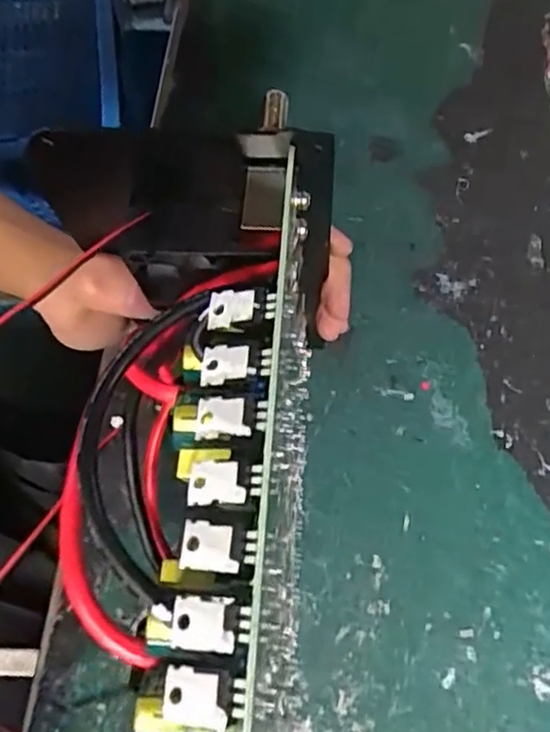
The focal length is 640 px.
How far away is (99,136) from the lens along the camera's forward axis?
0.955 metres

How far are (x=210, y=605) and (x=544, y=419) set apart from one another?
0.249m

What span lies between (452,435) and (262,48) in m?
0.334

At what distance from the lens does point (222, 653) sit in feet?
0.468

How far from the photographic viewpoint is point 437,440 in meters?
0.337

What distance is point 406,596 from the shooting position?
0.314m

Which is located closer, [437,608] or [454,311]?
[437,608]

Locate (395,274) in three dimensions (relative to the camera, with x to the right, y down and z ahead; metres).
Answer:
(0.070, -0.053, 0.363)

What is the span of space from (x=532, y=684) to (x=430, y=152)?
11.47 inches

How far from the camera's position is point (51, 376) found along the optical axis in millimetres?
542

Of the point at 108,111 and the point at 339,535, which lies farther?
the point at 108,111

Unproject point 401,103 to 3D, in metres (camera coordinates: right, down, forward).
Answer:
(0.083, -0.172, 0.398)

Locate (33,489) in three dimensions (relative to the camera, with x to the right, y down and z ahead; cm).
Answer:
(-16.2, 8.1, 47.2)

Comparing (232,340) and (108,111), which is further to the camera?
(108,111)

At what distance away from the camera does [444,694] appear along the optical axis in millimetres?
302

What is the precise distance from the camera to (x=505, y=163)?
389 millimetres

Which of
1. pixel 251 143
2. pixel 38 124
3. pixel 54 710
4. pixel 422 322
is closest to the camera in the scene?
pixel 251 143

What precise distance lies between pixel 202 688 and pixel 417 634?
19.4 centimetres

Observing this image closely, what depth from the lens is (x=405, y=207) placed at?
381 millimetres

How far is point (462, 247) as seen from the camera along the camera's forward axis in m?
0.372

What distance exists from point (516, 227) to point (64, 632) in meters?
0.317

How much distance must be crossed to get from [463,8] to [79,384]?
0.416 metres

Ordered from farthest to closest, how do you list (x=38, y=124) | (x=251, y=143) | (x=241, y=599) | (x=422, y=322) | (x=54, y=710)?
(x=38, y=124) → (x=422, y=322) → (x=54, y=710) → (x=251, y=143) → (x=241, y=599)
